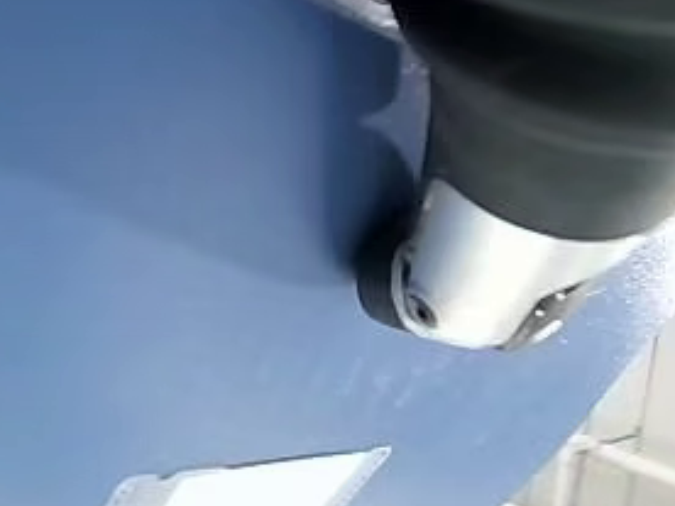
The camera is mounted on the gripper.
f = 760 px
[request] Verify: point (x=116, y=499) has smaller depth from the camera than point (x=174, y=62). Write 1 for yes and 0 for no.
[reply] 0
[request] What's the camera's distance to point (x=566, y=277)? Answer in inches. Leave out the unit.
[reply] 3.7
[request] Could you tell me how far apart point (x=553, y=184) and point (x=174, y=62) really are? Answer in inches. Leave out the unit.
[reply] 1.5
